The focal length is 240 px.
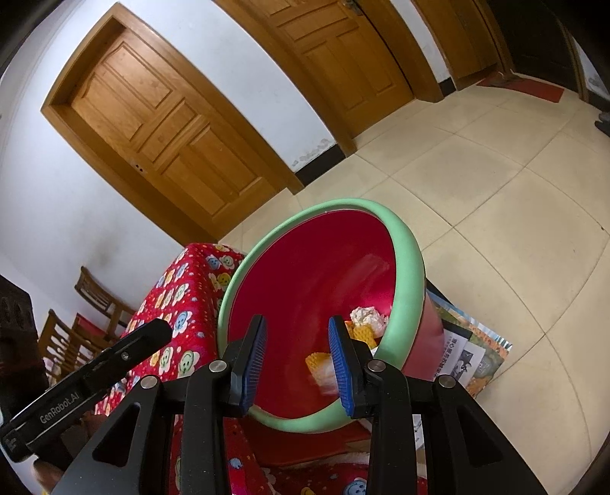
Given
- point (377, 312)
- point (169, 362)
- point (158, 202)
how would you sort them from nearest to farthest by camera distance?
point (169, 362)
point (377, 312)
point (158, 202)

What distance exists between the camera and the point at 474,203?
704 mm

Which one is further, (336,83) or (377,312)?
(336,83)

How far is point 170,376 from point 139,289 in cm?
210.9

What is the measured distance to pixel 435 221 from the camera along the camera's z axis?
2.569 ft

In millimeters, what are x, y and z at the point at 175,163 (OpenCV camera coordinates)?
(-907, -711, 1448)

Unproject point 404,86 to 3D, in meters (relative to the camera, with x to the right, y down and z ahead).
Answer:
(0.845, -1.407, 1.371)

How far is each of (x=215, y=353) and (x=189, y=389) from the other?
18.0 centimetres

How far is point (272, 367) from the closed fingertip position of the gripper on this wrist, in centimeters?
20.4

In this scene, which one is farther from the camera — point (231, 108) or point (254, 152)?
point (254, 152)

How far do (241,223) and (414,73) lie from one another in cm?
186.4

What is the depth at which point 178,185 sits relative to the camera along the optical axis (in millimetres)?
1556

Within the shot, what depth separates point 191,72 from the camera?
923mm

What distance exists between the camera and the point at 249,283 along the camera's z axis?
31.5cm

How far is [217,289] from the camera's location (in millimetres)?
393

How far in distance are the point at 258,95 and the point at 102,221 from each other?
1474mm

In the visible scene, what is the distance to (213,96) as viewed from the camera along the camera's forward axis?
1058 millimetres

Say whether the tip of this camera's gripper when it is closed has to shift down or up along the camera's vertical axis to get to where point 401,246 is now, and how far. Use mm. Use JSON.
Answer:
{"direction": "up", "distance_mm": 46}

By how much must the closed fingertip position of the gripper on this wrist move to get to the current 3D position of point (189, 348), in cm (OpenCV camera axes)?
(-11.7, 5.6, 8.9)

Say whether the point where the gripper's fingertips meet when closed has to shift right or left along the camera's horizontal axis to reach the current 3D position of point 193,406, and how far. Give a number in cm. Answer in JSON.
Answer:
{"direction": "left", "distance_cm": 3.3}

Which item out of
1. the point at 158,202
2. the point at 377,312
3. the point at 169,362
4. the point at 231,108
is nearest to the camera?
the point at 169,362

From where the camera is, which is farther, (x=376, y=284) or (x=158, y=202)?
(x=158, y=202)

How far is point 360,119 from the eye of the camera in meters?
1.517

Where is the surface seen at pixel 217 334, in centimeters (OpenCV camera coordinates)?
(-10.0, 9.0, 26.5)

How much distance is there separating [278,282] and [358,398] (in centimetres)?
27.3

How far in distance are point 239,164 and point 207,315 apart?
1528 millimetres

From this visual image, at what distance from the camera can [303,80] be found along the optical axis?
1.100m
